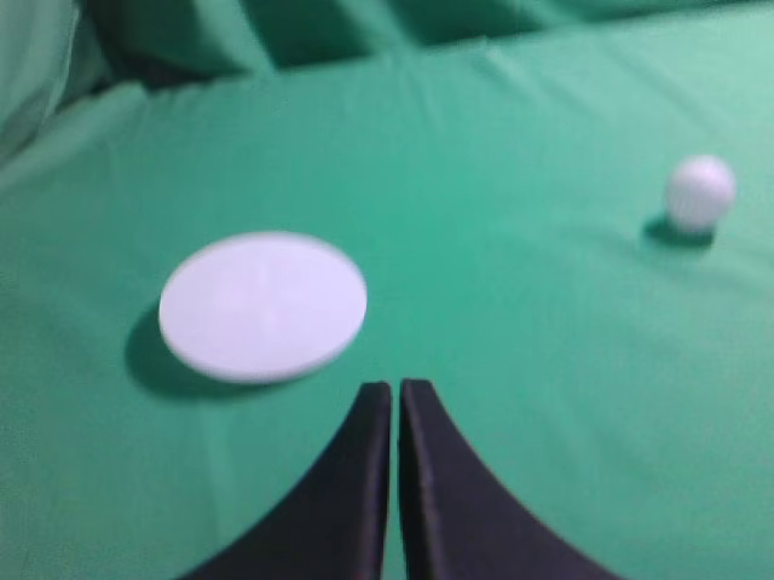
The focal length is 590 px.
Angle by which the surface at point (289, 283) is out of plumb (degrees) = 85
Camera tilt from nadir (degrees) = 50
